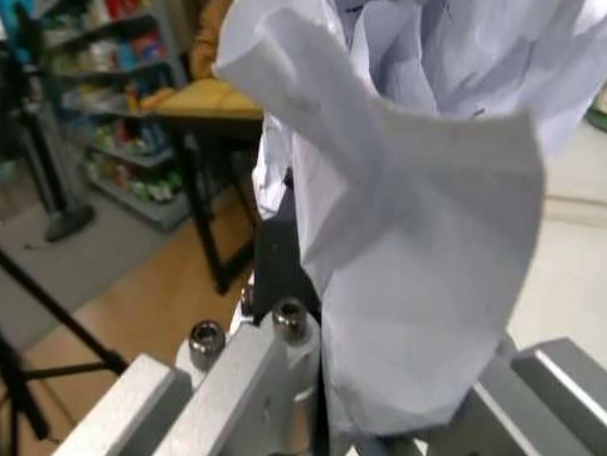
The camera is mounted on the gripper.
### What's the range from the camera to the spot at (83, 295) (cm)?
Approximately 230.4 cm

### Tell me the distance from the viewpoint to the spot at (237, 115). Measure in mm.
Approximately 1253 mm

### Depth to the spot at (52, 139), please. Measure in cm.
Approximately 336.2 cm

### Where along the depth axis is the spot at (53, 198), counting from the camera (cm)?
Approximately 332.4 cm

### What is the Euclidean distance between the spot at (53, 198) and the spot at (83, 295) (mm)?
Approximately 1422 mm

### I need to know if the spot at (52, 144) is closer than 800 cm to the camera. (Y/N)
Y

